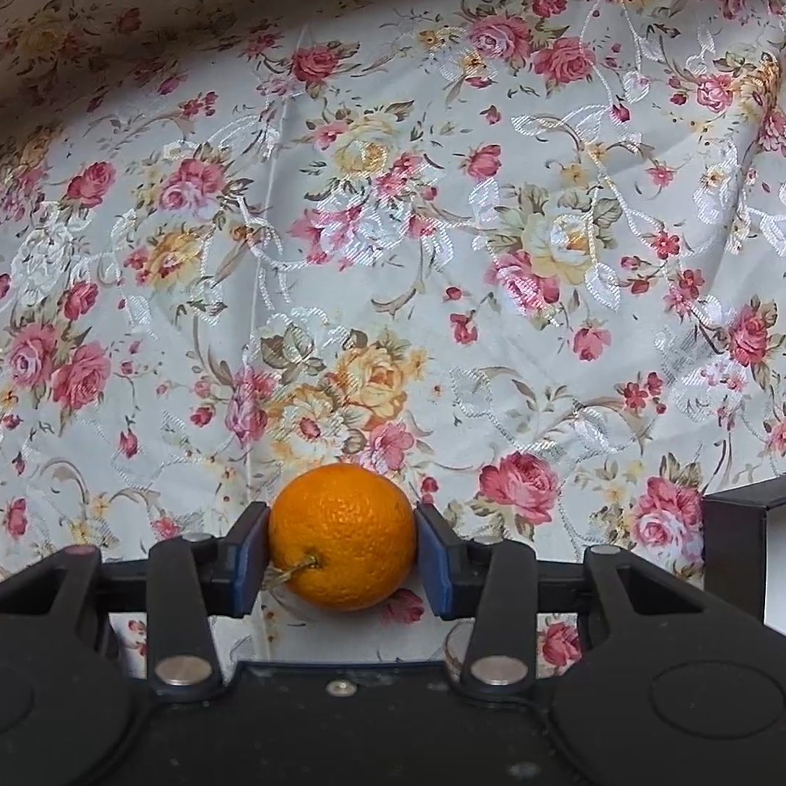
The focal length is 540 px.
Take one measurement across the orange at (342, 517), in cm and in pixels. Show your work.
Actual size ≈ 3.7 cm
Edges: (342, 463), (342, 611)
Apparent size = 611 - 463 = 148 px
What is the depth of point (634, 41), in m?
0.179
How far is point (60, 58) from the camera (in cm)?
21.0
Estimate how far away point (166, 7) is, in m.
0.199
